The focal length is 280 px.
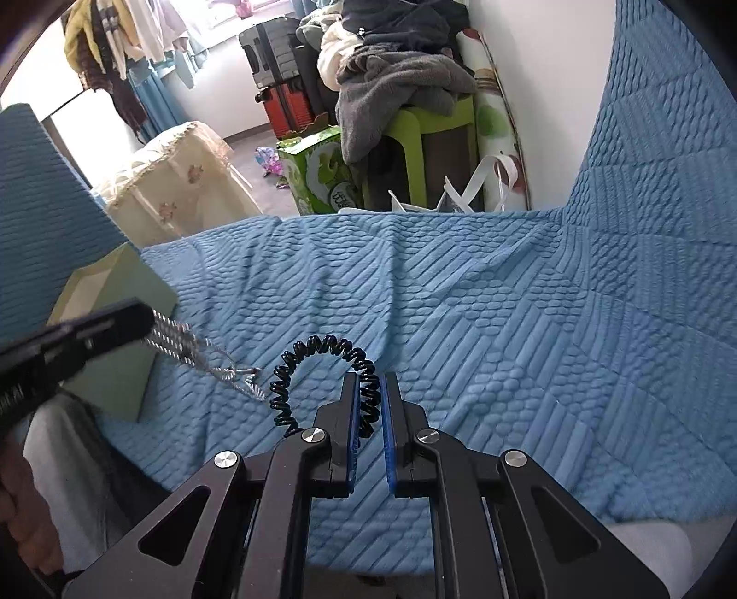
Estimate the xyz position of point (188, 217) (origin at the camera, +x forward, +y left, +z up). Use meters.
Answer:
(0.619, 0.472, 0.237)

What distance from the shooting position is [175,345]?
0.139 meters

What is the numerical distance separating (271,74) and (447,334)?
1593 mm

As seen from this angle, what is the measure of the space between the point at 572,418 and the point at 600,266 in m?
0.145

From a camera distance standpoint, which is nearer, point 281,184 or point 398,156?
point 398,156

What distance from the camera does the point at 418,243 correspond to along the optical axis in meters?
0.294

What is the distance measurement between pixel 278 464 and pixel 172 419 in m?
0.243

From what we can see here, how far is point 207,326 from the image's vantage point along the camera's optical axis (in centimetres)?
27.8

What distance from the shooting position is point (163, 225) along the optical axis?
527mm

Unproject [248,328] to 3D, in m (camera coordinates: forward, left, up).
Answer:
(0.262, 0.116, -0.021)

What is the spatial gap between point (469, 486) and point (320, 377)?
182 mm

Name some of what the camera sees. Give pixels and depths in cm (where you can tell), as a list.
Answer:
- black coil band (323, 350)
- bead chain (184, 343)
- blue sofa cover (484, 323): 23.2 cm

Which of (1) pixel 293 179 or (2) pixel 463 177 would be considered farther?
(1) pixel 293 179

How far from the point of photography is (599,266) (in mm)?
202

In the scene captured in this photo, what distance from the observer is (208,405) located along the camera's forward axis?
0.223 metres

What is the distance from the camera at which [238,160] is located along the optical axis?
1615 millimetres

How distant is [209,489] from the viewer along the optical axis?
5.3cm

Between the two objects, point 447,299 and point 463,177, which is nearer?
point 447,299
